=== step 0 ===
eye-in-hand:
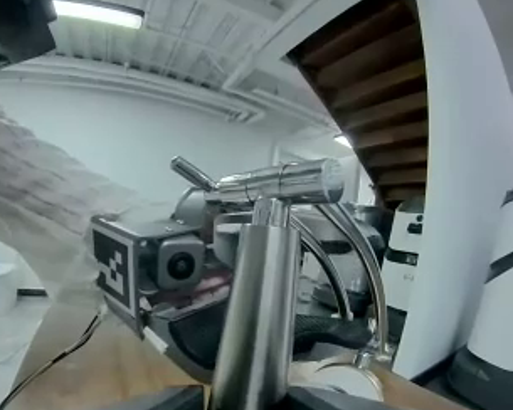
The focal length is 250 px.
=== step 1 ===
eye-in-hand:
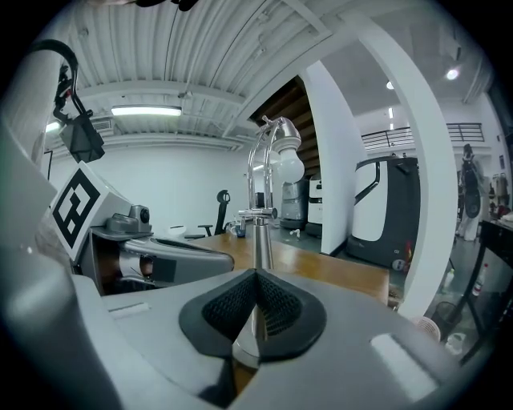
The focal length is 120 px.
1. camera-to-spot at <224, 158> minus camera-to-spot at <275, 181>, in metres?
-0.84
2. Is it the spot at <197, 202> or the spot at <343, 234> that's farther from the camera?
spot at <197, 202>
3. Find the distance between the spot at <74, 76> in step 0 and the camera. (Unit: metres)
2.38
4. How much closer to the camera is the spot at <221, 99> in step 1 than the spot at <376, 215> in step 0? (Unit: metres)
0.76
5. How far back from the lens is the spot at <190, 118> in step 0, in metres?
3.17
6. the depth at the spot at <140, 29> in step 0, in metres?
1.96
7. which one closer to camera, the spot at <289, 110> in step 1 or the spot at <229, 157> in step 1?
spot at <289, 110> in step 1
